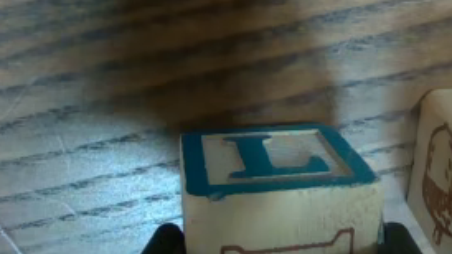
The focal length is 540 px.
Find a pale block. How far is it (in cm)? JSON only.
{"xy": [281, 195], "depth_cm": 7.9}
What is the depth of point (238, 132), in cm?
10.4
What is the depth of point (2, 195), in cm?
10.9
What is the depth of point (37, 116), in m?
0.104
